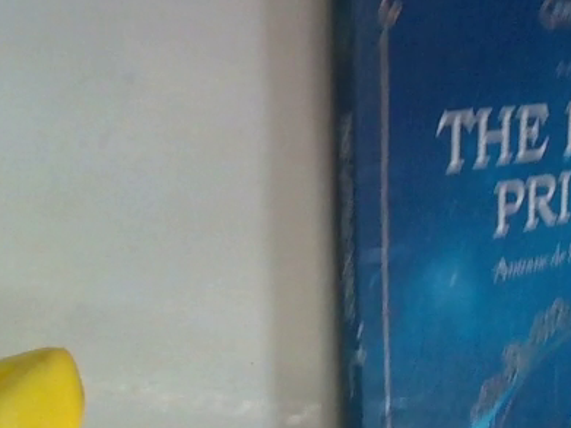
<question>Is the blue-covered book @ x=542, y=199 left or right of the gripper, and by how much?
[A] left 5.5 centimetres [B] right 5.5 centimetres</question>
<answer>[B]</answer>
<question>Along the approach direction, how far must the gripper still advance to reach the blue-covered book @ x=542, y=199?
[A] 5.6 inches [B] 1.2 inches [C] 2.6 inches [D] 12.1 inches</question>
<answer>[C]</answer>
